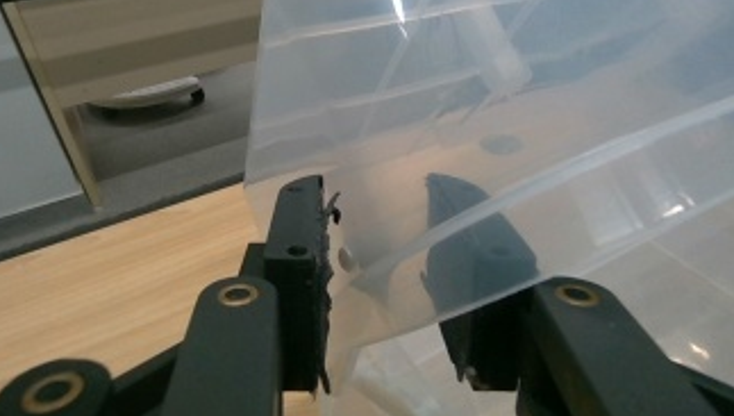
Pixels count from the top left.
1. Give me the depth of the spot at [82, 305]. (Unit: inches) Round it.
Approximately 15 inches.
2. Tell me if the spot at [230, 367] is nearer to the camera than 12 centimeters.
Yes.
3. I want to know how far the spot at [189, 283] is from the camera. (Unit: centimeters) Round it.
Approximately 40 centimeters.
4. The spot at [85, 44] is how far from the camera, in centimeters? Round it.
Approximately 118 centimeters.
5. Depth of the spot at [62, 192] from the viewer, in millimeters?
Approximately 1325 millimeters.
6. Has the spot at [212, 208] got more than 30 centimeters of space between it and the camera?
Yes.
